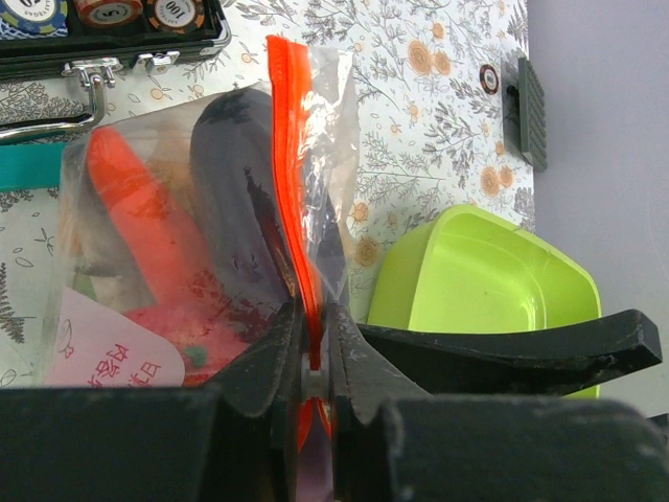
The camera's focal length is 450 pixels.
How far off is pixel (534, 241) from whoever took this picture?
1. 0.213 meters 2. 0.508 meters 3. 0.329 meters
2. 0.508 meters
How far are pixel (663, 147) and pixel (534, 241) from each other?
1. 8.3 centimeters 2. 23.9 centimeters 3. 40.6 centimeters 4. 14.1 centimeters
2. 23.9 centimeters
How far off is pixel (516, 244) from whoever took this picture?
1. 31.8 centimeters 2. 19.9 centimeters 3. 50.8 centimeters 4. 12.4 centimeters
3. 50.8 centimeters
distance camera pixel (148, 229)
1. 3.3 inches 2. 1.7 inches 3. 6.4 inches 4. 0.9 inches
3. 6.4 inches
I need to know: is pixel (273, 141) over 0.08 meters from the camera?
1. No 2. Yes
2. Yes
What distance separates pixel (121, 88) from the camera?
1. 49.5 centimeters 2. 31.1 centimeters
2. 31.1 centimeters
